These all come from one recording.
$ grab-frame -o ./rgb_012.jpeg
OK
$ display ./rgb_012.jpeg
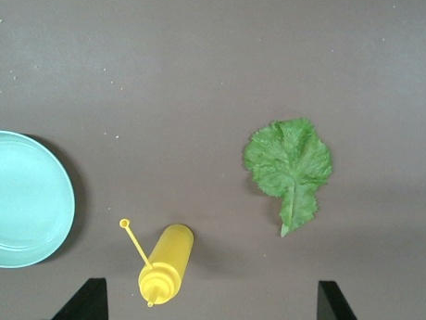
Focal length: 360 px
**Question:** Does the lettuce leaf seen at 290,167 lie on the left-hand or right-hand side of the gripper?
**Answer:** Right.

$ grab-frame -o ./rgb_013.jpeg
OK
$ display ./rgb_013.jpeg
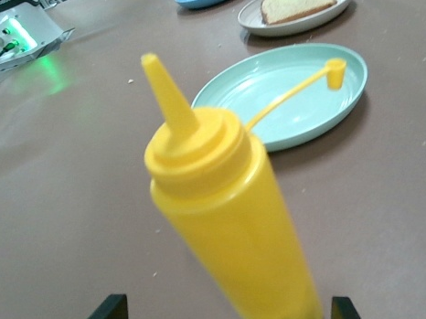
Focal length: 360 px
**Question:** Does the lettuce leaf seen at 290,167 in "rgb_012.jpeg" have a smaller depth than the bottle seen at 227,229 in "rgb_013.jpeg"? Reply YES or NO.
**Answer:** NO.

